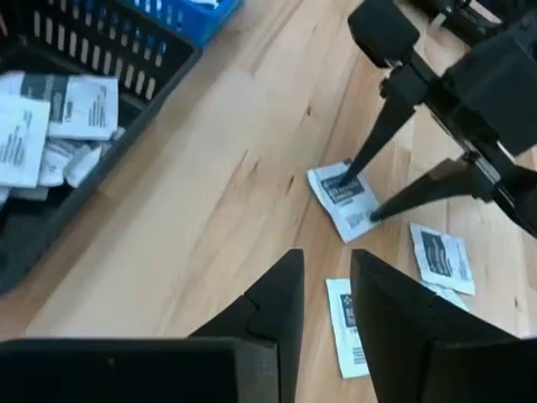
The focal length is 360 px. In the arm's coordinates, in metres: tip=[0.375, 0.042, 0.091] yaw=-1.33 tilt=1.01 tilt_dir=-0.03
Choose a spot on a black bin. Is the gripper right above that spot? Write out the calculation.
Black bin: pixel (64, 37)
Spot straight below the gripper: (241, 346)
Offset right in the picture: about -0.127 m
Offset up in the picture: about 0.149 m
Picture right, in the arm's axes = (cos(yaw), sin(yaw)) = (cos(-1.33), sin(-1.33)) = (0.238, -0.971)
Picture up, in the arm's axes = (-sin(yaw), cos(yaw)) = (0.971, 0.238)
Move = offset right * picture right + offset up * picture up = -0.127 * (0.238, -0.971) + 0.149 * (0.971, 0.238) = (0.114, 0.159) m
Target = tip + move = (0.375, 0.042) + (0.114, 0.159) = (0.489, 0.201) m
Distance to move = sqrt(0.114^2 + 0.159^2) = 0.196 m
Lined up (within 0.02 m)? 0.196 >= 0.02, so no
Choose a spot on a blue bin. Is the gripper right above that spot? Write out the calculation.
Blue bin: pixel (196, 20)
Spot straight below the gripper: (241, 346)
Offset right in the picture: about -0.059 m
Offset up in the picture: about 0.165 m
Picture right, in the arm's axes = (cos(yaw), sin(yaw)) = (cos(-1.33), sin(-1.33)) = (0.238, -0.971)
Picture up, in the arm's axes = (-sin(yaw), cos(yaw)) = (0.971, 0.238)
Move = offset right * picture right + offset up * picture up = -0.059 * (0.238, -0.971) + 0.165 * (0.971, 0.238) = (0.146, 0.097) m
Target = tip + move = (0.375, 0.042) + (0.146, 0.097) = (0.521, 0.139) m
Distance to move = sqrt(0.146^2 + 0.097^2) = 0.175 m
Lined up (within 0.02 m)? 0.175 >= 0.02, so no
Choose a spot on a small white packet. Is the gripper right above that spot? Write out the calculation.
Small white packet: pixel (350, 202)
Spot straight below the gripper: (241, 346)
Offset right in the picture: about 0.072 m
Offset up in the picture: about 0.107 m
Picture right, in the arm's axes = (cos(yaw), sin(yaw)) = (cos(-1.33), sin(-1.33)) = (0.238, -0.971)
Picture up, in the arm's axes = (-sin(yaw), cos(yaw)) = (0.971, 0.238)
Move = offset right * picture right + offset up * picture up = 0.072 * (0.238, -0.971) + 0.107 * (0.971, 0.238) = (0.121, -0.044) m
Target = tip + move = (0.375, 0.042) + (0.121, -0.044) = (0.496, -0.002) m
Distance to move = sqrt(0.121^2 + (-0.044)^2) = 0.129 m
Lined up (within 0.02 m)? 0.129 >= 0.02, so no
